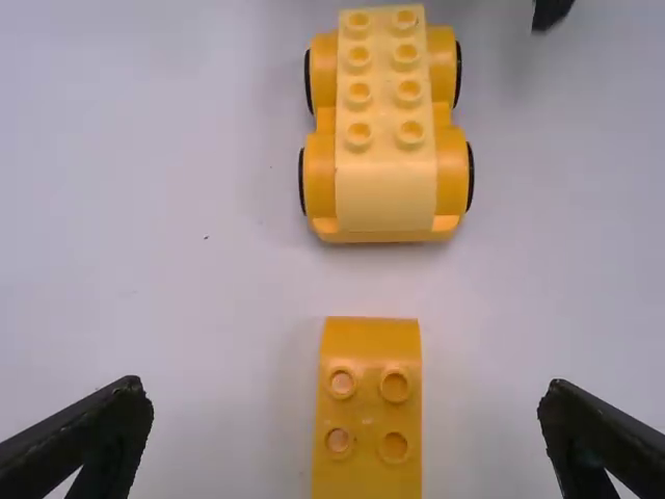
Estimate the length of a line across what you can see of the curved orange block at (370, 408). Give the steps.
Real size ≈ 3.0 cm
Endpoints: (316, 408), (421, 408)
Size in pixels = 421 - 316 = 105 px
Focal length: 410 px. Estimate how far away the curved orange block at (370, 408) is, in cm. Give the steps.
Distance from the camera = focal length × real size / size in pixels = 410 × 3.0 / 105 = 11.7 cm
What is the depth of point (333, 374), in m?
0.120
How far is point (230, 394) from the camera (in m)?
0.144
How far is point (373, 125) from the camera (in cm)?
13.0
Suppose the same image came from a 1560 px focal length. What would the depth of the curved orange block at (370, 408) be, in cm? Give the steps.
Distance from the camera = focal length × real size / size in pixels = 1560 × 3.0 / 105 = 44.6 cm
